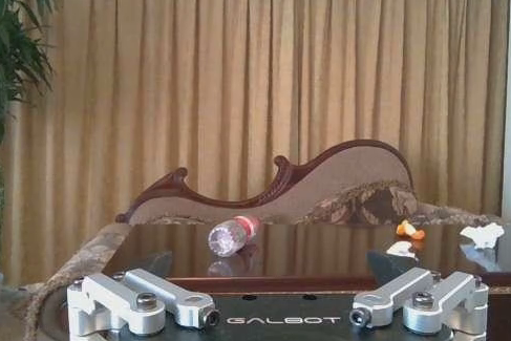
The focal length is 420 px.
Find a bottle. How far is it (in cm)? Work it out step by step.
Location: (234, 233)
Edge pixels: (227, 221), (241, 248)
Size in pixels = √((241 - 227)² + (248 - 221)²) = 30 px
Real size ≈ 6.2 cm
Distance from the camera = focal length · real size / size in pixels = 420 · 6.2 / 30 = 86.8 cm
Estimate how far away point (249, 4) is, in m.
2.84
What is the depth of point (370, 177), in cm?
236.0
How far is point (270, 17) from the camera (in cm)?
283.8
